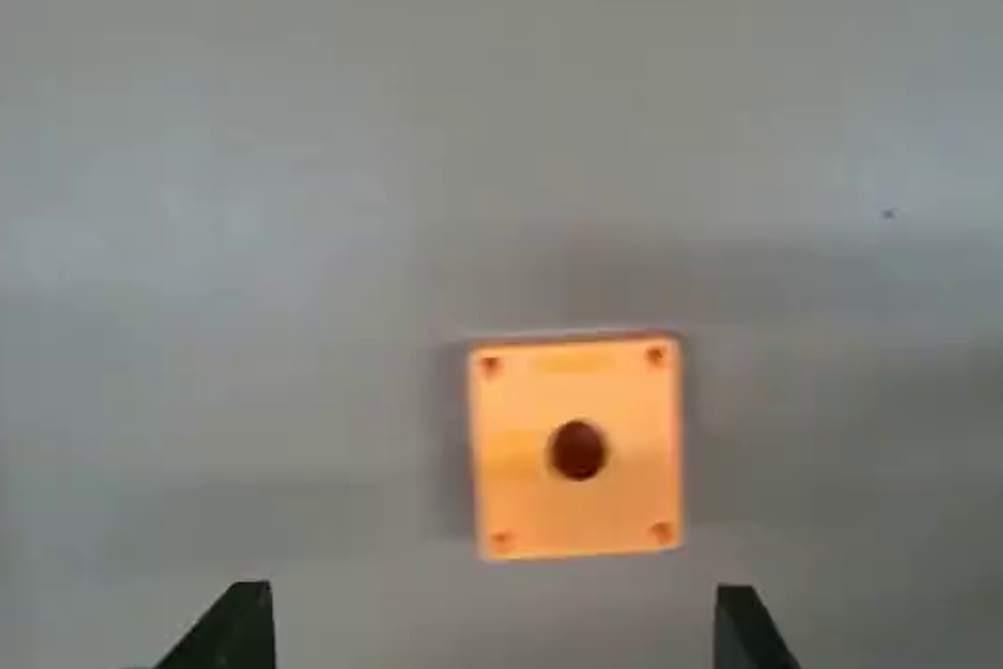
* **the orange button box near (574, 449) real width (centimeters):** 7.3
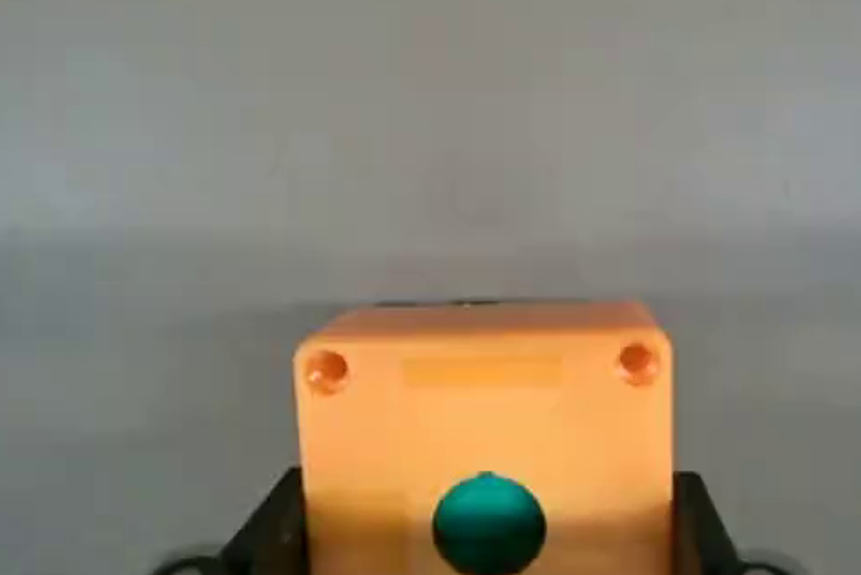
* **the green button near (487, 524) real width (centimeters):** 2.2
